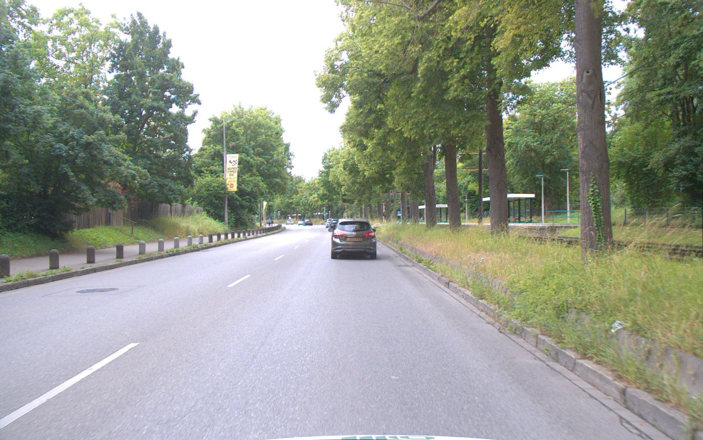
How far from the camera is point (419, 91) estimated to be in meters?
17.7

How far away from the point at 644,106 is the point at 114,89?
33094 mm

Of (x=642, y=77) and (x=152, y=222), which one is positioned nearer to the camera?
(x=642, y=77)

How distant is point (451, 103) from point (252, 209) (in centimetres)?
4701

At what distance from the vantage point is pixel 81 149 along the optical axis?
80.0 feet

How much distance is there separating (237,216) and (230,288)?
51.4 m

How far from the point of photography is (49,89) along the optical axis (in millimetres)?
24885

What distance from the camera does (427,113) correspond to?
22.4 m

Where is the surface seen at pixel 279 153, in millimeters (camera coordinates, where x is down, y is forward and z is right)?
(-8072, 79147, -10472)

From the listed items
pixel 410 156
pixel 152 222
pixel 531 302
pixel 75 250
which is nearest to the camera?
pixel 531 302

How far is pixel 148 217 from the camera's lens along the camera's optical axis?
4159cm

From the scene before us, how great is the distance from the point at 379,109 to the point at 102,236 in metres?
18.2

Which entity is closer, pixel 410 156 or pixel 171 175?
pixel 410 156

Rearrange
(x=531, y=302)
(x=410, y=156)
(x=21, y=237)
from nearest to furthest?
1. (x=531, y=302)
2. (x=21, y=237)
3. (x=410, y=156)

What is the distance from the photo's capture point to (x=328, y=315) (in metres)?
9.36

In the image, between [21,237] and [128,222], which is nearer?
[21,237]

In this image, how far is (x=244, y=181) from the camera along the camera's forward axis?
210 ft

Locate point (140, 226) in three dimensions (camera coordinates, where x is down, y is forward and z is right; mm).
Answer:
(644, 38671, -14154)

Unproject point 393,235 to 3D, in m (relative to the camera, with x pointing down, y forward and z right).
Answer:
(1.08, 34.99, 2.14)

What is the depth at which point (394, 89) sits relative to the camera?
2006cm

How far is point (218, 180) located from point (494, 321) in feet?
180

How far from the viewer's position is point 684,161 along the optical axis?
32.1 meters

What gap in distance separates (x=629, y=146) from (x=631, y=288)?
117 ft
